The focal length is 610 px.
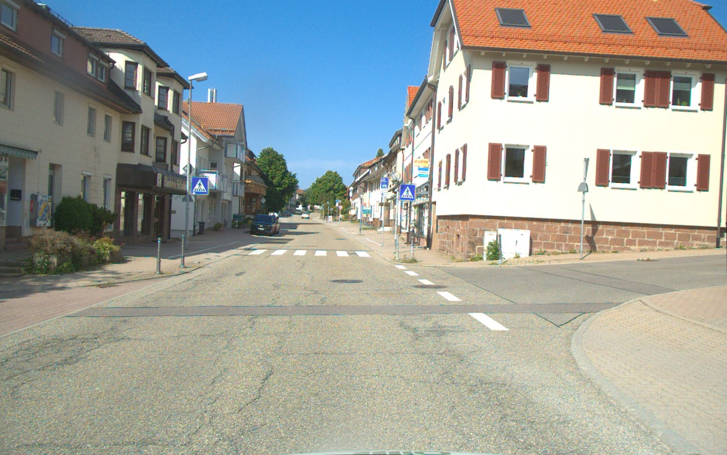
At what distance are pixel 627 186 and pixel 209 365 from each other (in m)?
19.9

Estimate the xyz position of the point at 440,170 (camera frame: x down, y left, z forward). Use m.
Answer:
(-2.46, -3.45, 29.52)

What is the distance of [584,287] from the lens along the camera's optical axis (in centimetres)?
1356

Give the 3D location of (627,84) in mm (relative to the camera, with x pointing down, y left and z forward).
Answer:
(-4950, -9635, 22812)

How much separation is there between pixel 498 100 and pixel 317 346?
17.1 metres

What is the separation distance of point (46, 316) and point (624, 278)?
41.9 feet

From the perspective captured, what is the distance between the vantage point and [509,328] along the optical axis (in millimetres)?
8653

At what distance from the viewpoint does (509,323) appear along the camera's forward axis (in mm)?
9039

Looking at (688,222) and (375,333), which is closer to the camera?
(375,333)

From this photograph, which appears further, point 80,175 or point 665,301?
point 80,175

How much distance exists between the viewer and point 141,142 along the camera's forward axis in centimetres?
2946

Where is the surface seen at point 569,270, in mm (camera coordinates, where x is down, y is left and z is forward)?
(1255, -5701, 17402)

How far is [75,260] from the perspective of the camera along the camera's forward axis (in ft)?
54.8

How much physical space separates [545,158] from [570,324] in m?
14.1

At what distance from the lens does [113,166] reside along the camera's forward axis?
91.2 feet

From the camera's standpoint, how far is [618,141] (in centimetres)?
2259

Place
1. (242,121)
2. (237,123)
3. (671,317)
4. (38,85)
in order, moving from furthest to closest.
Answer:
1. (242,121)
2. (237,123)
3. (38,85)
4. (671,317)

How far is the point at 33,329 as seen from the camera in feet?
28.0

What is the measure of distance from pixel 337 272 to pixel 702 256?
11991 mm

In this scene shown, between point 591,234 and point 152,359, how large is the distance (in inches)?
764

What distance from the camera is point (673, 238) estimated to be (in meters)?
22.8

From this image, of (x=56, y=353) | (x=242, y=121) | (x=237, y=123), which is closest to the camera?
(x=56, y=353)

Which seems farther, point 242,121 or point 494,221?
point 242,121
